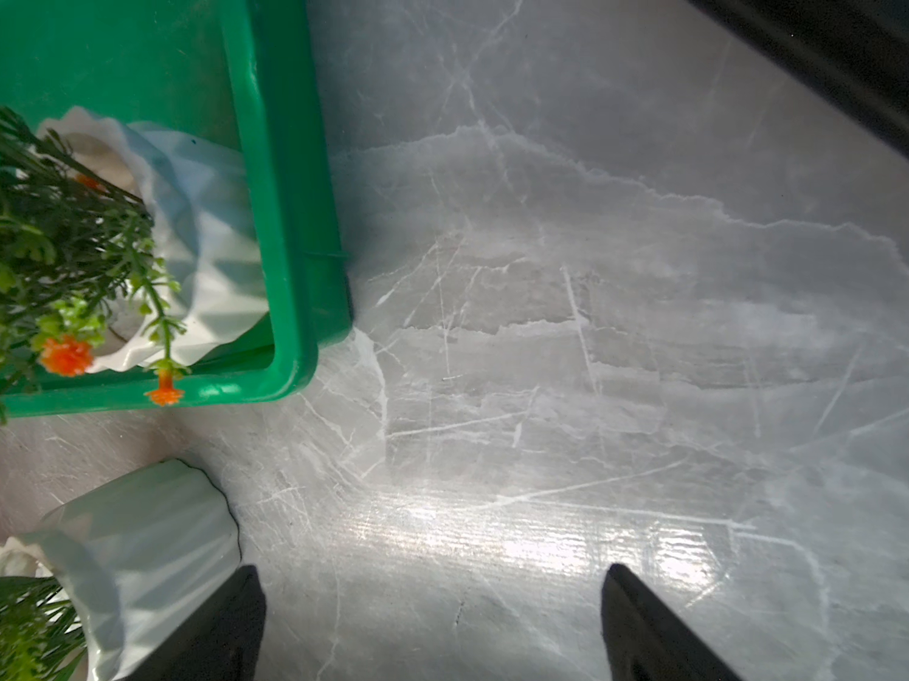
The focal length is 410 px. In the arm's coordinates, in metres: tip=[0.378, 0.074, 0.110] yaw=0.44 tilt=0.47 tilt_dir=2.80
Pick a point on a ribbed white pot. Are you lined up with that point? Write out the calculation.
Ribbed white pot: at (137, 547)
Where the gripper would land: (507, 444)
Offset right in the picture ≈ -0.172 m
Offset up in the picture ≈ -0.055 m
Picture right, in the arm's axes = (cos(yaw), sin(yaw)) = (cos(0.44), sin(0.44)) = (0.905, 0.426)
Picture up, in the arm's axes = (-sin(yaw), cos(yaw)) = (-0.426, 0.905)
Move = offset right × picture right + offset up × picture up = -0.172 × (0.905, 0.426) + (-0.055) × (-0.426, 0.905) = (-0.132, -0.123) m
Goal = tip + move = (0.378, 0.074) + (-0.132, -0.123) = (0.246, -0.049) m
Distance to move = √((-0.132)² + (-0.123)²) = 0.180 m
Lined up (within 0.02 m)? 0.180 ≥ 0.02, so no
